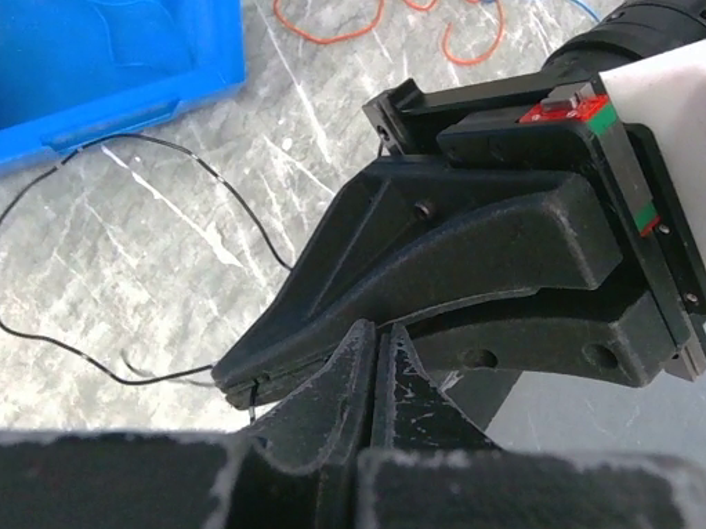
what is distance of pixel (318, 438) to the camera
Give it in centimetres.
7.8 cm.

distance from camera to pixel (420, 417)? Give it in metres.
0.085 m.

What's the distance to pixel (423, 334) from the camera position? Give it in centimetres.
15.1 cm.

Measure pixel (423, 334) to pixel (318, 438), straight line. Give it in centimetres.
7.6 cm.

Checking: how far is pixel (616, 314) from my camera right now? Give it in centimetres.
11.9 cm.

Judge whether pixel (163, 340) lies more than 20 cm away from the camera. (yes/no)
Yes.

